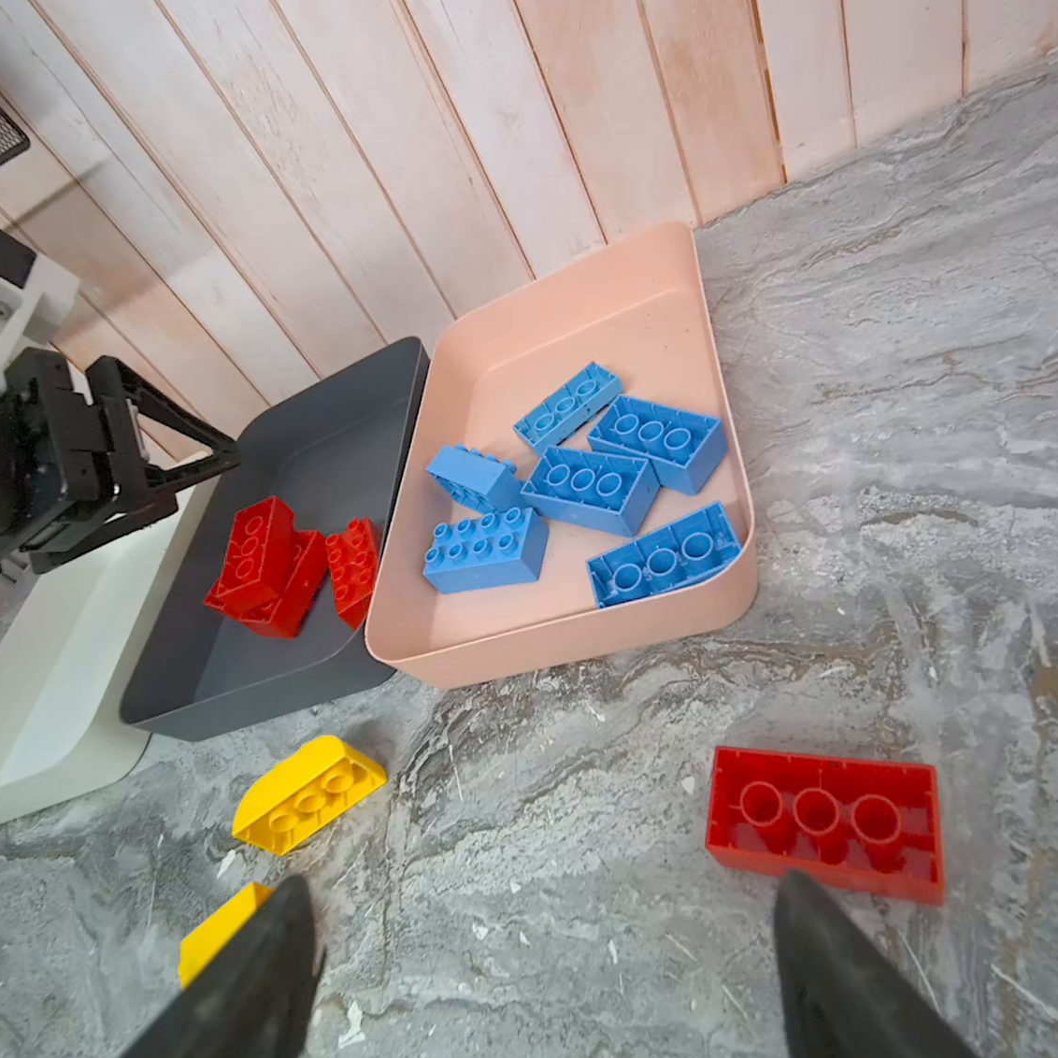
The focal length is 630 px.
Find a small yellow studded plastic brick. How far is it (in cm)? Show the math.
Location: (301, 796)
Edge pixels: (240, 839), (360, 752)
Apparent size = √((360 − 240)² + (839 − 752)²) = 148 px
True size ≈ 6.9 cm
Depth = focal length × true size ÷ apparent size = 630 × 6.9 ÷ 148 = 29.4 cm
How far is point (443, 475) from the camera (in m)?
0.36
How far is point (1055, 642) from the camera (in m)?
0.20
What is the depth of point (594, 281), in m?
0.42
